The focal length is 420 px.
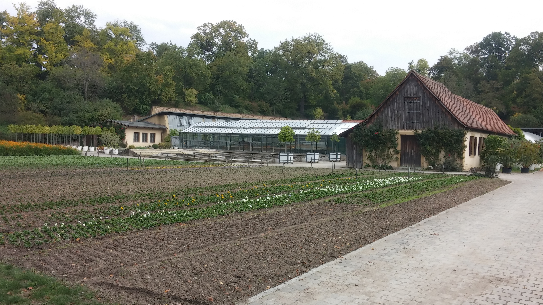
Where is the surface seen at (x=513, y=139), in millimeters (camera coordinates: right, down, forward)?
(18815, -1042, 33111)

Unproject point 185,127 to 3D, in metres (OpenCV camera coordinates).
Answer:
(-12.16, -3.52, 59.63)

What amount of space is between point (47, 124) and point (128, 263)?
177ft

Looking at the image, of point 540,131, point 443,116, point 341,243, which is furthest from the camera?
point 540,131

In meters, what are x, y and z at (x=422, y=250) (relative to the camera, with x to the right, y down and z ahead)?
(2.89, 1.87, 8.11)

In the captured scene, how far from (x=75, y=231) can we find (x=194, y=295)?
4.43 metres

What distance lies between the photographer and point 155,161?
3406 centimetres

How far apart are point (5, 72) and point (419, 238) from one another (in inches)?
2520

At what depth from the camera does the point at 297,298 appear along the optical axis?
5506 mm

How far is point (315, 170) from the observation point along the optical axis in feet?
89.1

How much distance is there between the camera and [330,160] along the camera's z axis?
39867 mm

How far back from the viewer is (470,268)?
7.01m

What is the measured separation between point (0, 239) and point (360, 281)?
21.4ft

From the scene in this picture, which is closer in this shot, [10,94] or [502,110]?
[10,94]

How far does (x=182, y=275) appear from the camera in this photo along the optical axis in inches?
243

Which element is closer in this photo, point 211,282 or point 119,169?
point 211,282

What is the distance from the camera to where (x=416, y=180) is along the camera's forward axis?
21015mm

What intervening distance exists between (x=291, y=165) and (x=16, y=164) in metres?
19.1

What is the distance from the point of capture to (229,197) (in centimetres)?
1408

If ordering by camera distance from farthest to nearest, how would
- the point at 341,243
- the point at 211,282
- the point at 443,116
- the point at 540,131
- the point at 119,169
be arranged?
the point at 540,131, the point at 443,116, the point at 119,169, the point at 341,243, the point at 211,282

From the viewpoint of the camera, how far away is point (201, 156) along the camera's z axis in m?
41.8

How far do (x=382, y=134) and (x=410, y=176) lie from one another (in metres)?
7.99

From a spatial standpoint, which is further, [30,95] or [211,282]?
[30,95]
